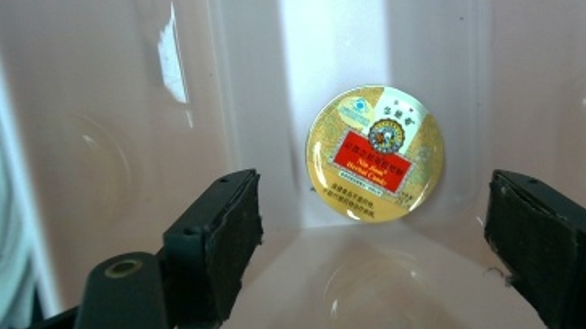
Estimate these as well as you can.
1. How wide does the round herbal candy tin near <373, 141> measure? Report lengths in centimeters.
Close to 6.8 centimeters.
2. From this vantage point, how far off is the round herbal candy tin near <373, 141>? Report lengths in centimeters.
17.5 centimeters, roughly.
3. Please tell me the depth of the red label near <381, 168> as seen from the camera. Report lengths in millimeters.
It's about 177 millimeters away.
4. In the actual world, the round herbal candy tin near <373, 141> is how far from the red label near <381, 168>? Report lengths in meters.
They're about 0.014 meters apart.
